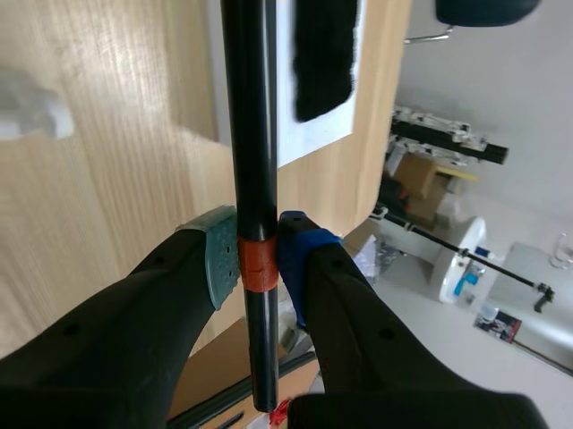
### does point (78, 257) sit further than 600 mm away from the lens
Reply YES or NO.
NO

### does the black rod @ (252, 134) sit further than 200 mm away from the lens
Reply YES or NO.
NO

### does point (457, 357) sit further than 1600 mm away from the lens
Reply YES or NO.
YES

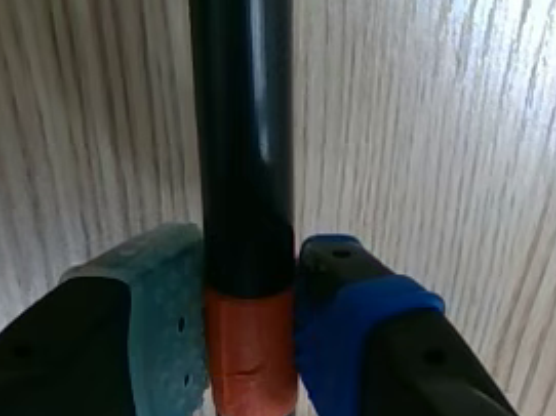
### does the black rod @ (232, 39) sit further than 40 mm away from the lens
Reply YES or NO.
YES

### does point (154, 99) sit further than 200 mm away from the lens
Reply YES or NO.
NO

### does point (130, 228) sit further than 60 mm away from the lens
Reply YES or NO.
YES

